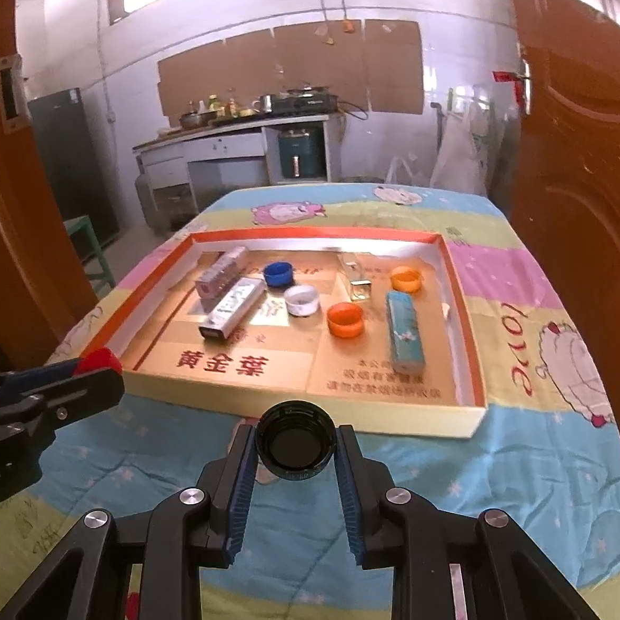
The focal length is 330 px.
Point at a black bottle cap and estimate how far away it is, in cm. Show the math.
Pixel: (293, 435)
Endpoints: (296, 400), (296, 479)
Apparent size = 479 - 400 = 79 px
Actual size ≈ 3.1 cm
Depth = focal length × actual size / apparent size = 330 × 3.1 / 79 = 12.9 cm
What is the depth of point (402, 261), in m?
0.33
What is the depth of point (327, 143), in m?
1.39
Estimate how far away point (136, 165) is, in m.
2.11
